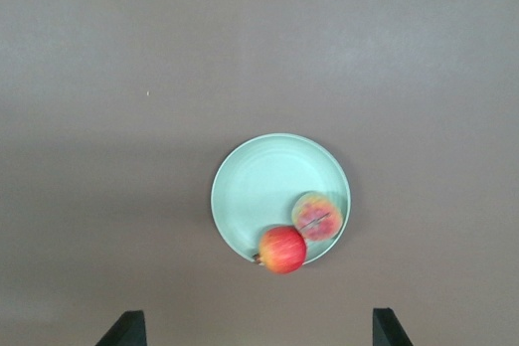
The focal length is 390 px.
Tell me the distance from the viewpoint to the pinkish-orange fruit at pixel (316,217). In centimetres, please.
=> approximately 59 centimetres
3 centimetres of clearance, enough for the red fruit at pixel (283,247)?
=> no
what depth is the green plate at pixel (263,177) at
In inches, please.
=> approximately 25 inches
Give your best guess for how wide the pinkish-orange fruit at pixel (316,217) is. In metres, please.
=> approximately 0.08 metres
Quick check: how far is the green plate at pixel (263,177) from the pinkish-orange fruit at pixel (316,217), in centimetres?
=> approximately 11 centimetres
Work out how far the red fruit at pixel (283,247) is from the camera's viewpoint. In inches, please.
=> approximately 24 inches
